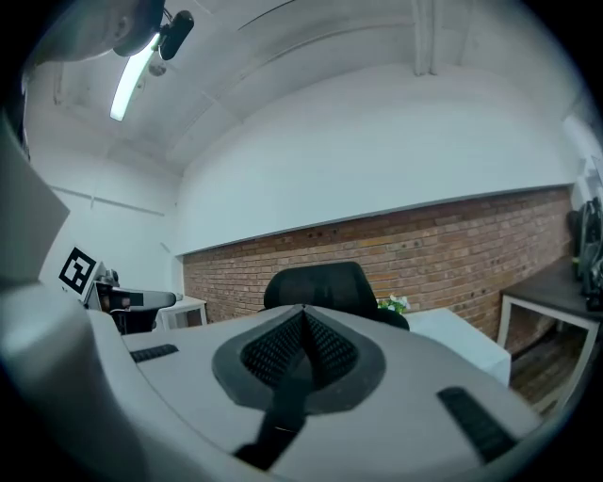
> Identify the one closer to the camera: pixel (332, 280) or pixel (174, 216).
Pixel (332, 280) is closer.
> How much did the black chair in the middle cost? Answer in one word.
Unknown
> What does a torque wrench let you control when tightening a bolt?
How much turning force is applied
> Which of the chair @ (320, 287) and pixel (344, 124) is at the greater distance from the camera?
The more distant is pixel (344, 124).
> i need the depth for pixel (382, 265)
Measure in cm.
The depth is 82.9 cm.
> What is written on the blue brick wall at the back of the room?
The brick is reddish-brown, with no visible writing.
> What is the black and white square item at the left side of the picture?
It is a printed square marker with a blocky black and white pattern.
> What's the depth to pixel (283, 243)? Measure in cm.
About 115.4 cm from the camera.
